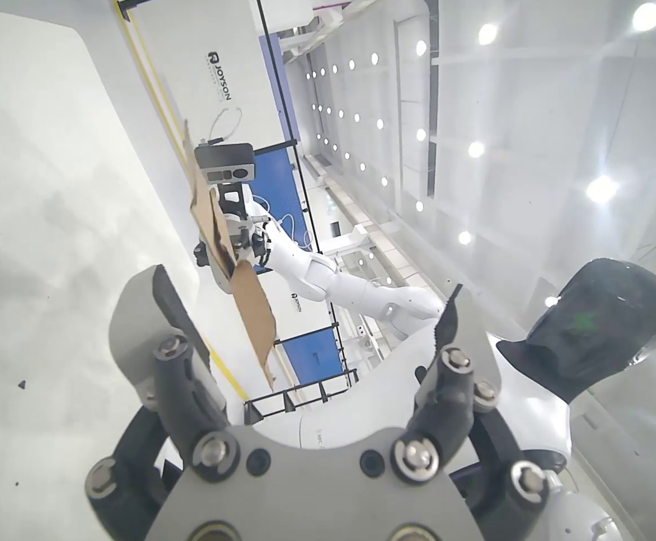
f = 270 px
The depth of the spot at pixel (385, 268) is 6.326 m.
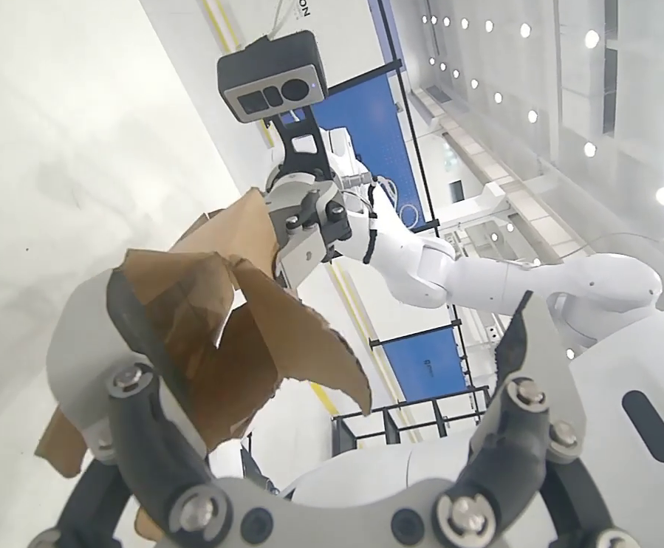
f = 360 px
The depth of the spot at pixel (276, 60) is 0.217 m.
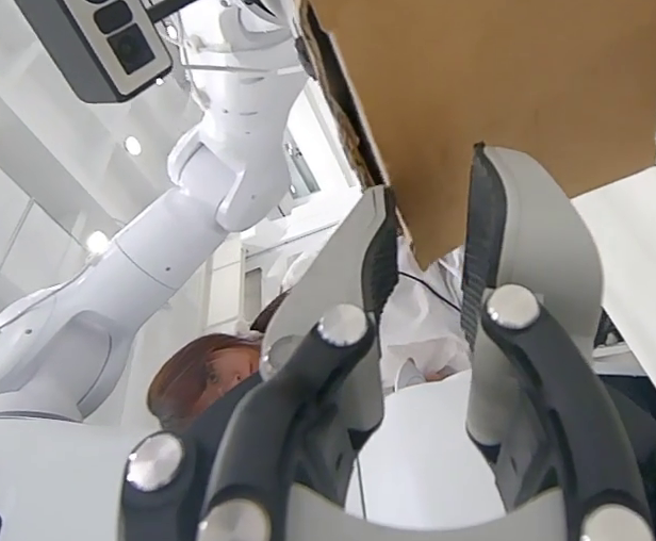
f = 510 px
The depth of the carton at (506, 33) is 0.099 m.
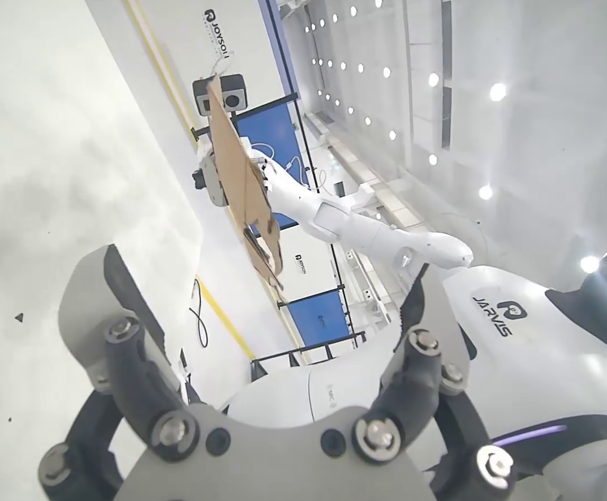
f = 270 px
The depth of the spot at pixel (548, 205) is 3.694 m.
